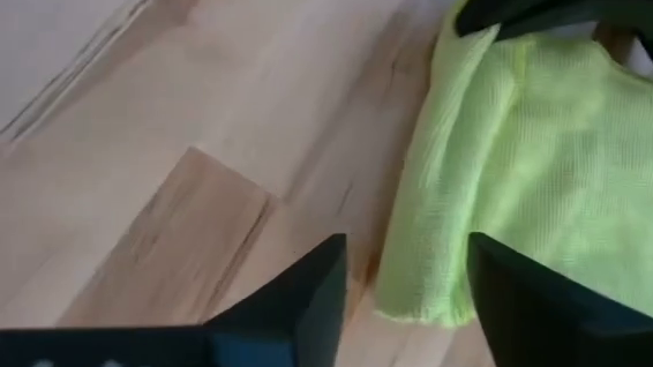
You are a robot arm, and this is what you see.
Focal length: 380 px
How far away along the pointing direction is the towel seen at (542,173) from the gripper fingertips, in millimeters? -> 68 millimeters
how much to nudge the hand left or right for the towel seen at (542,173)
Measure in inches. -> 2.6 inches to the right
